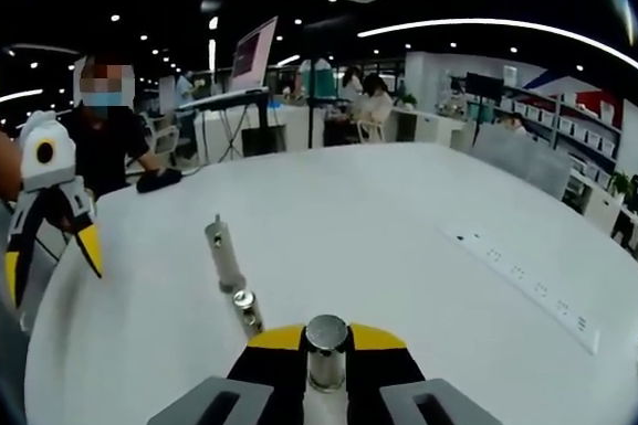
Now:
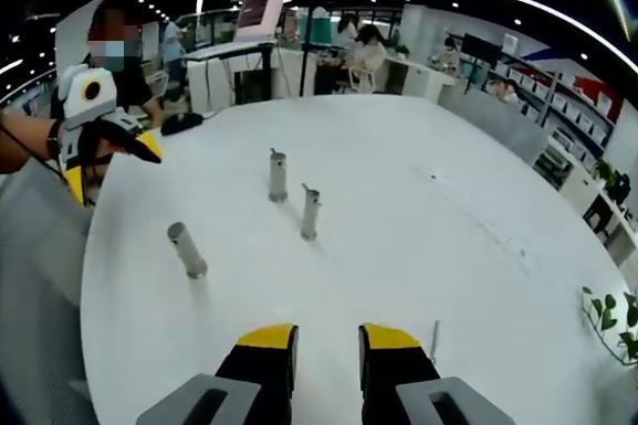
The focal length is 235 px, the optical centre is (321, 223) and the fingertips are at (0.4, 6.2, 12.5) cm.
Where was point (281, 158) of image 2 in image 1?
[220, 231]
